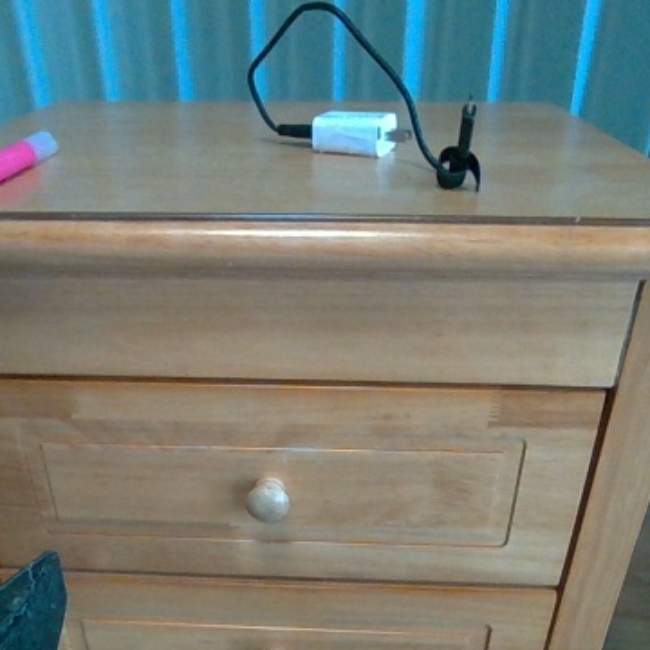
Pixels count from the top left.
how far from the round knob at (269, 501) are the gripper tips right now
Use cm.
=> 31.5 centimeters
Please report the left/right offset of the drawer at (129, 477) from the gripper. Use cm.
=> left: 10.4 centimeters
Tell me the gap between the fingertips and the white adapter at (365, 134). Use cm.
=> 40.1 centimeters
Estimate how much forward motion is left before the fingertips come level with the drawer at (129, 477). Use cm.
=> 27.7 centimeters
